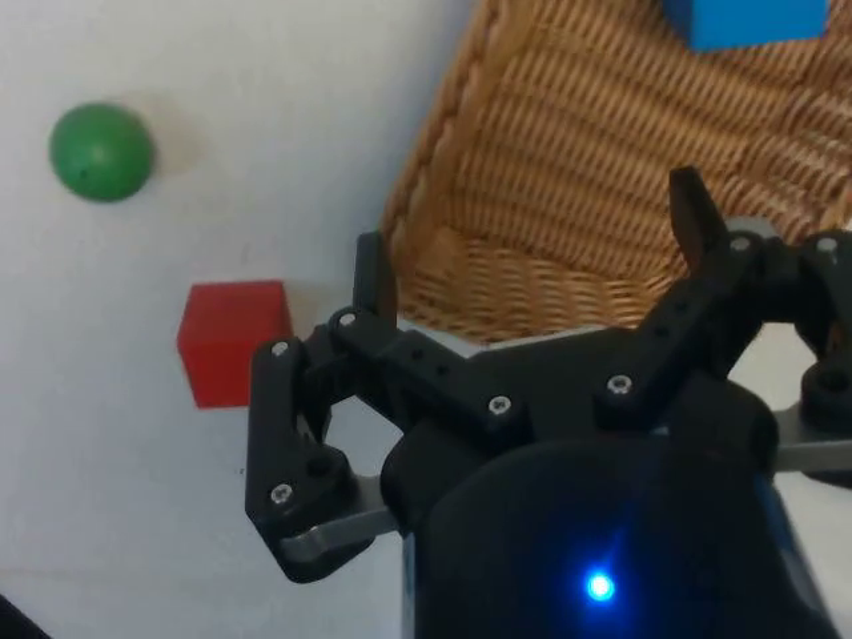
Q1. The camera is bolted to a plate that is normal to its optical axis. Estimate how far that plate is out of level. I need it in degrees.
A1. 38°

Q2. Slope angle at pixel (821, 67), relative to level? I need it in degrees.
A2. 65°

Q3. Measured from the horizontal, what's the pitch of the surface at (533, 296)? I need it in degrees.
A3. 70°

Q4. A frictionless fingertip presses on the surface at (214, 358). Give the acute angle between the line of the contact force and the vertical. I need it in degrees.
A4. 2°

